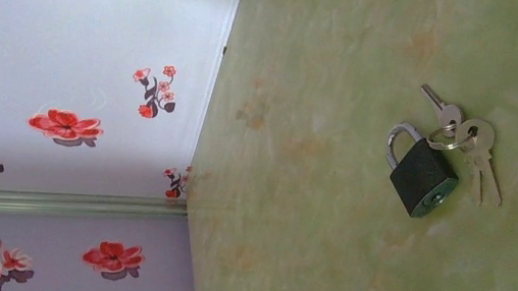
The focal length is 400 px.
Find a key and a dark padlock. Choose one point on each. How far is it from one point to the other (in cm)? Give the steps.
Key: at (478, 150), depth ~ 18.1 cm
Dark padlock: at (424, 178), depth ~ 19.7 cm
Difference in the image plane ~ 2.2 cm
Depth difference = 19.7 - 18.1 = 1.6 cm
Distance = sqrt(difference in the image plane**2 + depth difference**2) = sqrt(2.2**2 + 1.6**2) = 2.7 cm
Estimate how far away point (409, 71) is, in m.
0.229
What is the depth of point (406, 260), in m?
0.223
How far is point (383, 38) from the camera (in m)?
0.253
